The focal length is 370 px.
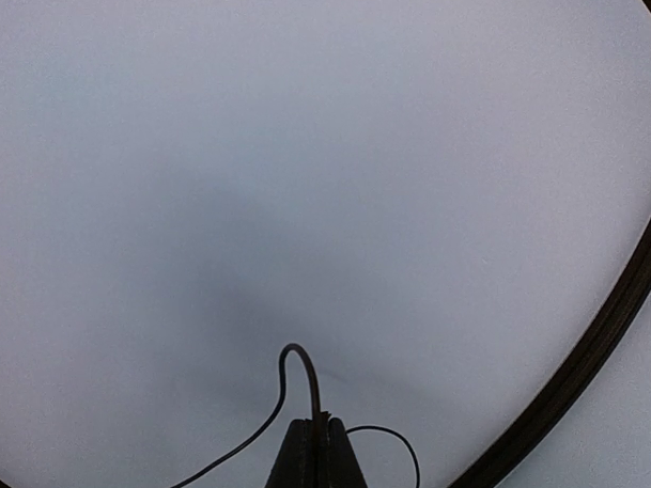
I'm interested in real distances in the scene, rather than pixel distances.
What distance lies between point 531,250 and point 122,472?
0.47 metres

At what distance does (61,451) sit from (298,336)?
1.060ft

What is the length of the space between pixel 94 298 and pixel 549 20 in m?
0.45

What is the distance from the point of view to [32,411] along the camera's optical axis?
279 millimetres

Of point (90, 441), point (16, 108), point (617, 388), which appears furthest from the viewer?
point (90, 441)

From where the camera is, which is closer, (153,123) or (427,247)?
(153,123)

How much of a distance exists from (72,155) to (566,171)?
0.40 metres

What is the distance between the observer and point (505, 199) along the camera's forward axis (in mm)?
270

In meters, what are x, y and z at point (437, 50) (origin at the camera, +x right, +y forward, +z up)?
(0.083, 0.234, 0.141)

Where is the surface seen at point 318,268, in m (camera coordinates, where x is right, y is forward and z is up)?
(-0.006, 0.269, -0.018)

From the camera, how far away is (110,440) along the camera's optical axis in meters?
0.29

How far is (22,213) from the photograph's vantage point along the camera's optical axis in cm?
23.2

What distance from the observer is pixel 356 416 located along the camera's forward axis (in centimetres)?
31.1

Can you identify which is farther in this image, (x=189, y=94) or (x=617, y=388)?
(x=617, y=388)

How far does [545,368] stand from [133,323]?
1.310 ft

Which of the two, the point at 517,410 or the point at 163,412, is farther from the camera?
the point at 517,410

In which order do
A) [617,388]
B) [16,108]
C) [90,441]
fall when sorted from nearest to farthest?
[16,108] < [617,388] < [90,441]

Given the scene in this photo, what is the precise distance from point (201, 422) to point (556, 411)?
0.36 m

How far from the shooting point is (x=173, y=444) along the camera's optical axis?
0.989 feet

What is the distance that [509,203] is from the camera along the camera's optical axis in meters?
0.27

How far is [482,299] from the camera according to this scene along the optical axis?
0.958 ft

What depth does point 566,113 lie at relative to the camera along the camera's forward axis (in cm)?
25.5

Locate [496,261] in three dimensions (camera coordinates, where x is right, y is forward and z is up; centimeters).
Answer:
(14.3, 28.4, -1.4)
